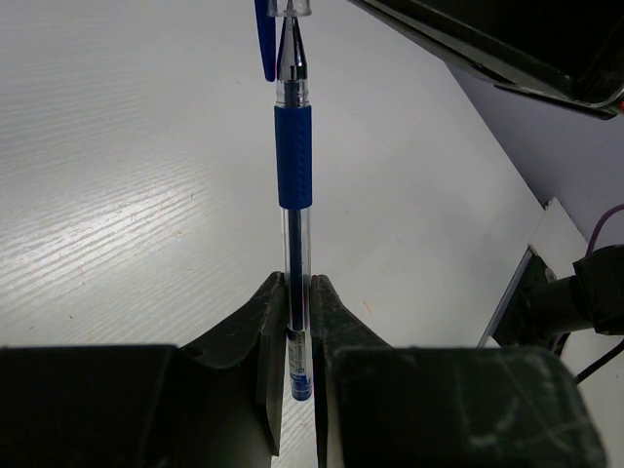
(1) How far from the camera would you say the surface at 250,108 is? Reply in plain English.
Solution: The camera is 34.0 cm from the surface at 250,108.
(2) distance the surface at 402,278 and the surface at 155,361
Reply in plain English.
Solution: roughly 35.0 cm
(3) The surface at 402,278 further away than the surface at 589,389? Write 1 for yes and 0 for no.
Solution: 0
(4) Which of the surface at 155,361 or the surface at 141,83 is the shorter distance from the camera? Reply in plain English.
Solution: It looks like the surface at 155,361 is nearer.
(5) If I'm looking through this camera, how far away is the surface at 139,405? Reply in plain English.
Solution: The camera is 3.5 cm from the surface at 139,405.
